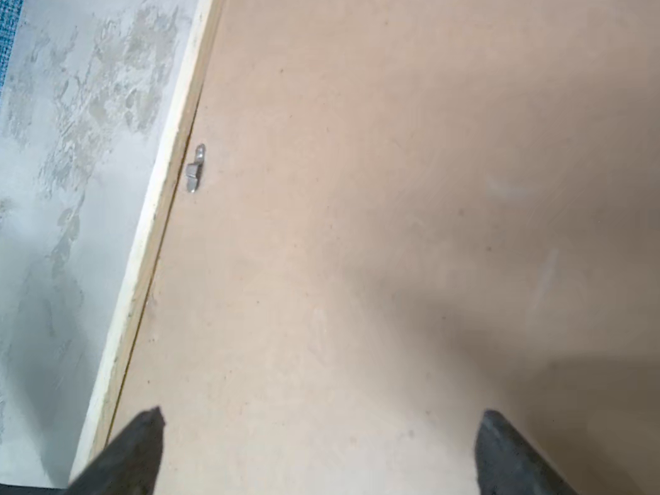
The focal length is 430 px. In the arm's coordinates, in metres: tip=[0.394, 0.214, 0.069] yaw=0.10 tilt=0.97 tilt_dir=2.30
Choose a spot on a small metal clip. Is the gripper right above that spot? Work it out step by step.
Small metal clip: at (196, 165)
Going straight down, the gripper lands at: (405, 410)
Error right in the image ≈ -0.111 m
Error up in the image ≈ 0.097 m
Image right, in the arm's axes = (cos(yaw), sin(yaw)) = (cos(0.10), sin(0.10)) = (0.995, 0.100)
Image up, in the arm's axes = (-sin(yaw), cos(yaw)) = (-0.100, 0.995)
Move = error right * image right + error up * image up = -0.111 * (0.995, 0.100) + 0.097 * (-0.100, 0.995) = (-0.120, 0.085) m
Goal = tip + move = (0.394, 0.214) + (-0.120, 0.085) = (0.274, 0.299) m
Length of the move = sqrt((-0.120)^2 + 0.085^2) = 0.147 m
Lined up (within 0.02 m)? 0.147 >= 0.02, so no
